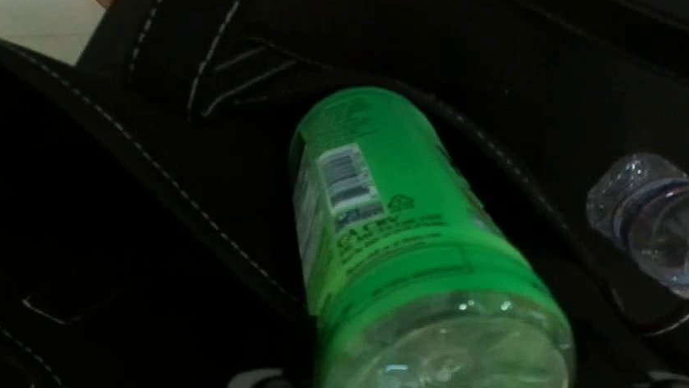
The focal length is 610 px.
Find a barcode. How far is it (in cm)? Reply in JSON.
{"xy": [338, 177], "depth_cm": 19.4}
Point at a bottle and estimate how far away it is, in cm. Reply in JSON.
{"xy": [679, 222], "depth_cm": 33.1}
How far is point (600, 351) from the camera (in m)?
0.143
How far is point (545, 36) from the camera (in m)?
0.438
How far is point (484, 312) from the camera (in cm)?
13.7
